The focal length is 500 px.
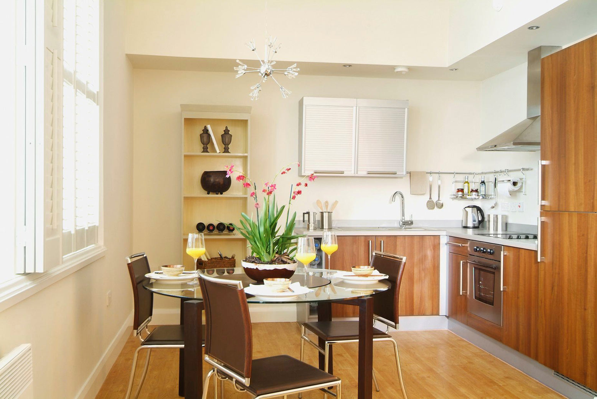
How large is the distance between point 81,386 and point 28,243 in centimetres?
121

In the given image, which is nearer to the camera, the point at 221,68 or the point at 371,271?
the point at 371,271

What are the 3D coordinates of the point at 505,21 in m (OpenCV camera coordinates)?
(1.60, -1.37, 3.88)

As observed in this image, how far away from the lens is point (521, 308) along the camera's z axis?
365 cm

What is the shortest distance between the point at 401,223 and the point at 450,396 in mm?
2337

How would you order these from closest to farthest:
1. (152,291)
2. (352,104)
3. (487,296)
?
(152,291) < (487,296) < (352,104)

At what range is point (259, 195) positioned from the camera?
16.3 feet

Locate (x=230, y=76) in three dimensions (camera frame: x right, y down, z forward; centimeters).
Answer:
(-69, -125, 512)

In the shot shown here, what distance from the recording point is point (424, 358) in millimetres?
3934

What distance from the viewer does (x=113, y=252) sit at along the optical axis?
3.80 metres

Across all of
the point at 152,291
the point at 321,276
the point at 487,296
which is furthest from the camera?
the point at 487,296

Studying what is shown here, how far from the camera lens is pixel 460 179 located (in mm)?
5445

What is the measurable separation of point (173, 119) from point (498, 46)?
3.07 m

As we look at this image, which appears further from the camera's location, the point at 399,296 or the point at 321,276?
the point at 399,296

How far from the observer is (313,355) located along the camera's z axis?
13.1 feet

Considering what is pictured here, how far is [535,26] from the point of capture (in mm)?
3682

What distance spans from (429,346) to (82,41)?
11.5ft

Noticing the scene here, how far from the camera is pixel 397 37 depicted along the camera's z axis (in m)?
4.77

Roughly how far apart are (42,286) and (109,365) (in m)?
1.71

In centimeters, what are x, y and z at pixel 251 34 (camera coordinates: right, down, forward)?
(-44, -152, 464)

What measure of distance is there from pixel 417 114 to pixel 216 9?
2337mm

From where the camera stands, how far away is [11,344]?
178 centimetres

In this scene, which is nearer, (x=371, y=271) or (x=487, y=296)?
(x=371, y=271)
